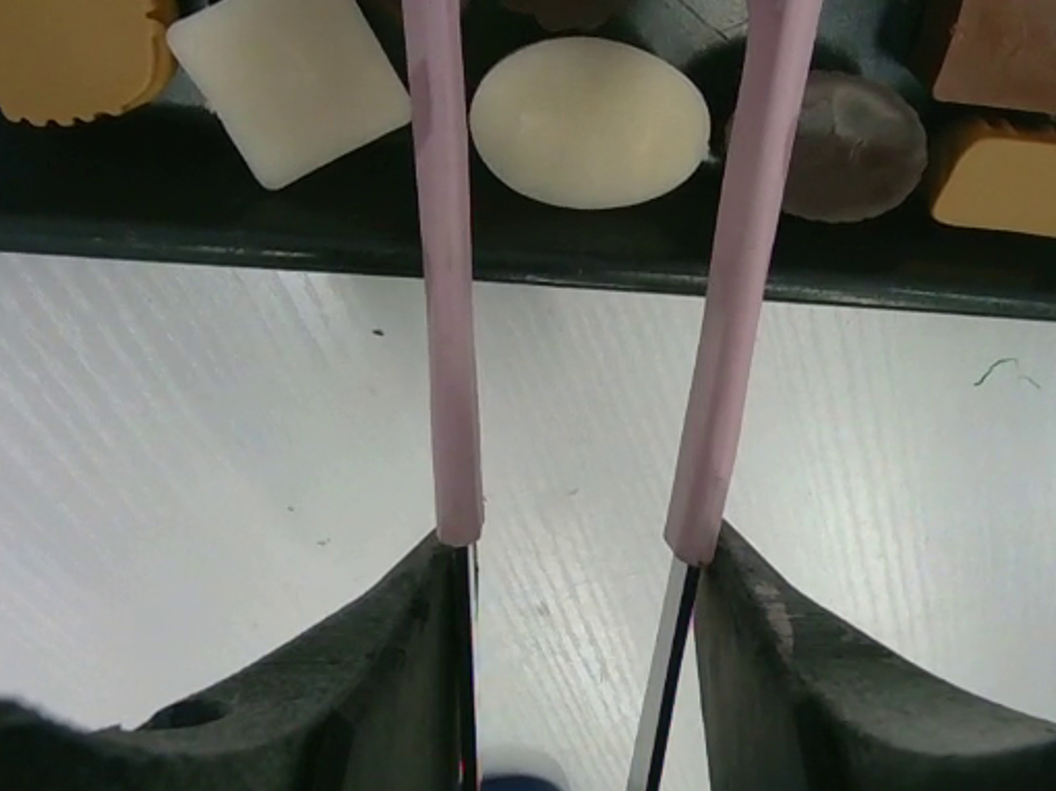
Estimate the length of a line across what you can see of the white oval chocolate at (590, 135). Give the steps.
True size ≈ 2.6 cm
Endpoints: (590, 38), (590, 208)
Apparent size = 208 - 38 = 170 px
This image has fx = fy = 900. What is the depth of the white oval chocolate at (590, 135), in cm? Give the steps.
Distance from the camera = focal length × true size / apparent size = 900 × 2.6 / 170 = 13.8 cm
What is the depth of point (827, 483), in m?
0.222
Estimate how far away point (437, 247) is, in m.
0.114
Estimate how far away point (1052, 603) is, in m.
0.267
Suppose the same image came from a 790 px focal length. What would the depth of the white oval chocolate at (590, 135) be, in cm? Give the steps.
Distance from the camera = focal length × true size / apparent size = 790 × 2.6 / 170 = 12.1 cm
